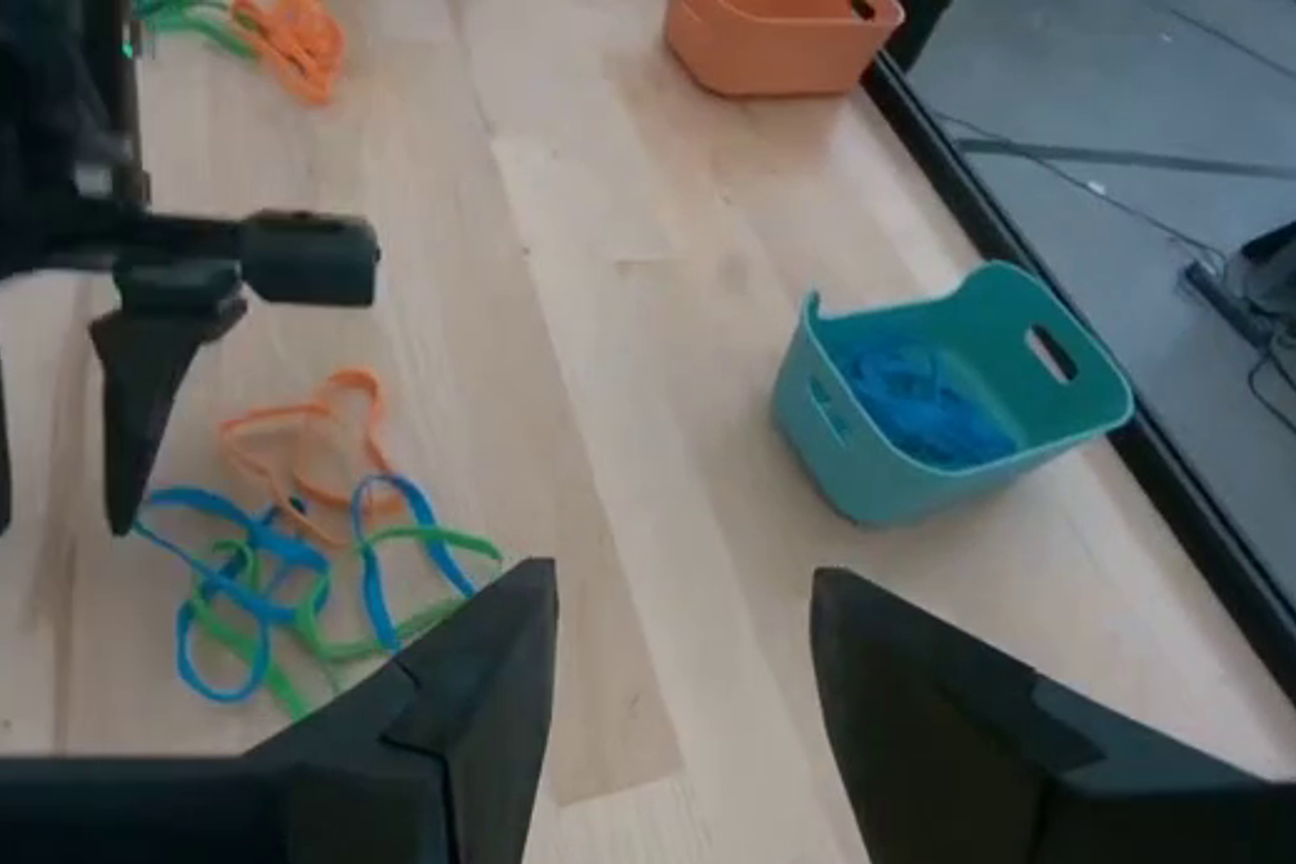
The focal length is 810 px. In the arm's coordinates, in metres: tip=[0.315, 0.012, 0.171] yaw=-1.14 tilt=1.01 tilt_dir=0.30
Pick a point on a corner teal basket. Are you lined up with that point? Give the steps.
Corner teal basket: at (975, 325)
Spot straight below the gripper: (539, 848)
Offset right in the image ≈ 0.214 m
Offset up in the image ≈ 0.256 m
Image right, in the arm's axes = (cos(yaw), sin(yaw)) = (cos(-1.14), sin(-1.14)) = (0.418, -0.909)
Image up, in the arm's axes = (-sin(yaw), cos(yaw)) = (0.909, 0.418)
Move = offset right × image right + offset up × image up = 0.214 × (0.418, -0.909) + 0.256 × (0.909, 0.418) = (0.322, -0.088) m
Target = tip + move = (0.315, 0.012) + (0.322, -0.088) = (0.637, -0.076) m
Length of the move = √(0.322² + (-0.088)²) = 0.334 m
Lined up (within 0.02 m)? 0.334 ≥ 0.02, so no
